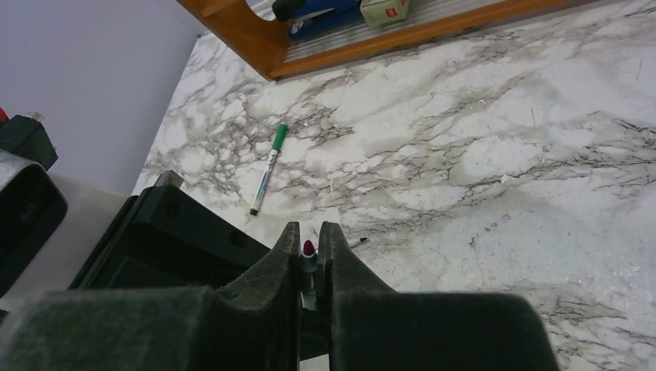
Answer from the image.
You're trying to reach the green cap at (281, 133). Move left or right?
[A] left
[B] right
A
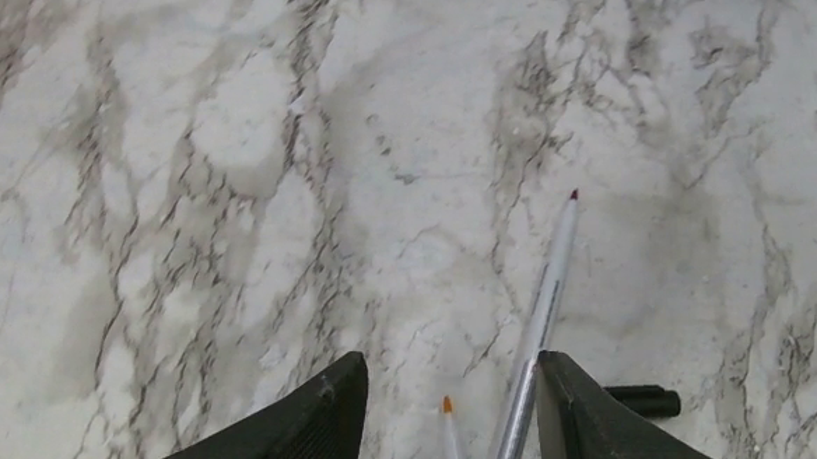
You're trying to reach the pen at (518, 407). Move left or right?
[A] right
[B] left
A
